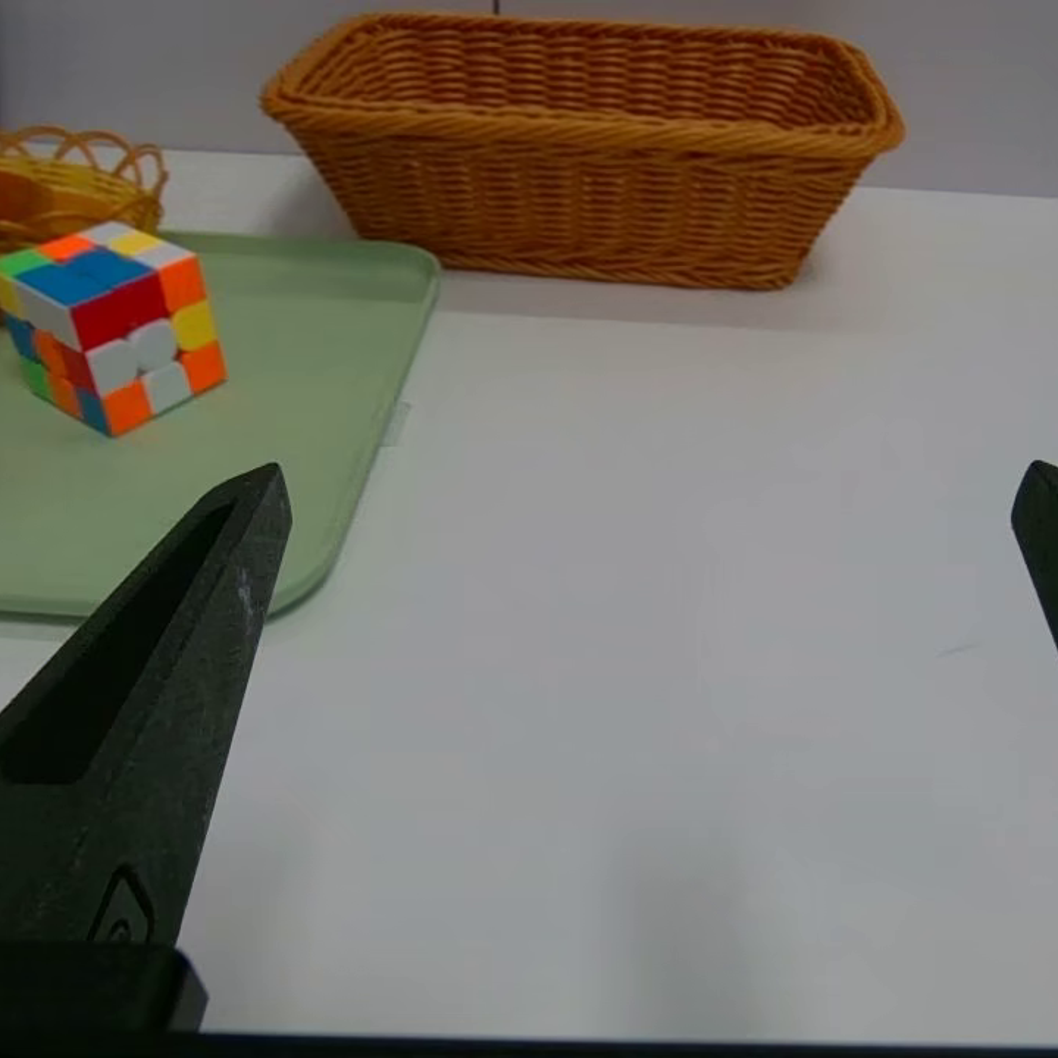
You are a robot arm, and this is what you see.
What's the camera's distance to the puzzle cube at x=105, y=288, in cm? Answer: 33.4 centimeters
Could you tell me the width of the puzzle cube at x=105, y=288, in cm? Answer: 7.2 centimeters
